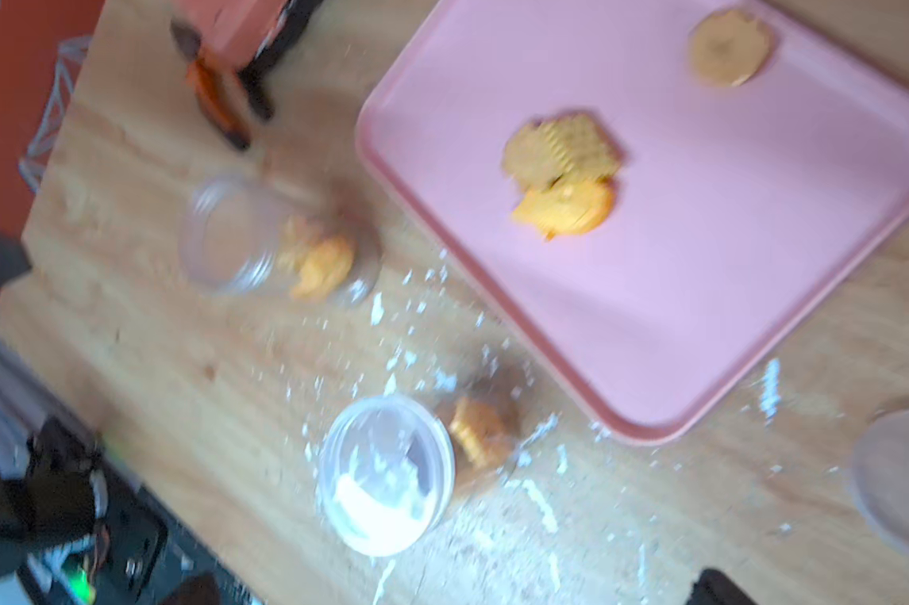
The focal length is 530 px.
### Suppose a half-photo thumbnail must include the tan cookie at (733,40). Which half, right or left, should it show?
right

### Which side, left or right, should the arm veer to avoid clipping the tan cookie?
left

